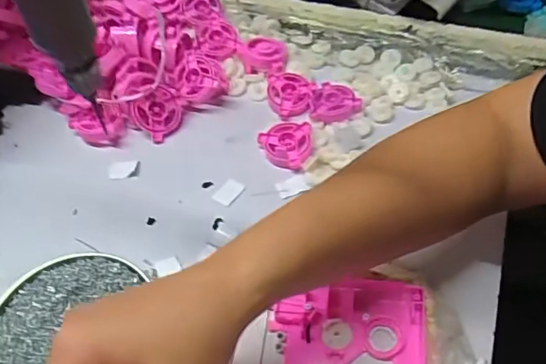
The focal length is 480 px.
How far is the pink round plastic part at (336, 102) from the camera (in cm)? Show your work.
Opposite edges: (311, 103), (362, 103)
Actual span ≈ 5.4 cm
Apparent span = 362 - 311 = 51 px
Depth = focal length * actual span / apparent span = 480 * 5.4 / 51 = 50.8 cm
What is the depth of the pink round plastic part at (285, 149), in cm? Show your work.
Opposite edges: (257, 143), (313, 143)
Actual span ≈ 5.6 cm
Apparent span = 313 - 257 = 56 px
Depth = focal length * actual span / apparent span = 480 * 5.6 / 56 = 48.0 cm
